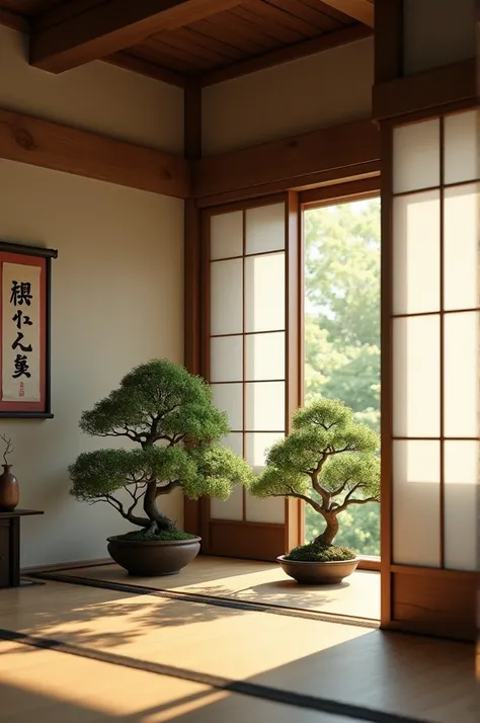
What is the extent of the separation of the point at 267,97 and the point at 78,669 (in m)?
4.18

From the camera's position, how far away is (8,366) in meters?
5.60

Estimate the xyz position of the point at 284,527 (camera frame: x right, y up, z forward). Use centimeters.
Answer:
(28, -104, 608)

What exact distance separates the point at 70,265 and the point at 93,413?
1.02 meters

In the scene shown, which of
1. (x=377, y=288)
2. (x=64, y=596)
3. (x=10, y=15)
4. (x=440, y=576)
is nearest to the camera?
(x=440, y=576)

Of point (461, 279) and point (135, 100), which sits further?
point (135, 100)

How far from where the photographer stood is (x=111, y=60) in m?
6.31

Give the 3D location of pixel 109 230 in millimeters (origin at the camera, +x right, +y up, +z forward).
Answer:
(-836, 842, 6230)

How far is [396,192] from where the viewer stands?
13.6 ft

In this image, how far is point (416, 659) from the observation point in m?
3.48

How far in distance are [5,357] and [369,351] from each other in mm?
7752

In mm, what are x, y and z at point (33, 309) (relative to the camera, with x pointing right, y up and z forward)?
(-1217, 308, 5730)

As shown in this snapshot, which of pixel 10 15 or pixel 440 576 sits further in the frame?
pixel 10 15

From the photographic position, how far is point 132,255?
20.8ft

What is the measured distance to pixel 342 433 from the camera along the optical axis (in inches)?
205

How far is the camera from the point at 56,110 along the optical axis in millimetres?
5945

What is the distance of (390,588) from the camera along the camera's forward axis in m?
4.04

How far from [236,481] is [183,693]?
2.67 m

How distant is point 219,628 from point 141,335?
9.00 ft

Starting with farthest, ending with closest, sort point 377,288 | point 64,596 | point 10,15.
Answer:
1. point 377,288
2. point 10,15
3. point 64,596

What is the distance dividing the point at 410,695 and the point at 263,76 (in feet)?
14.7

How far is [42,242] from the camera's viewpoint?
19.1 feet

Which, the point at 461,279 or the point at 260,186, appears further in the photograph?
the point at 260,186
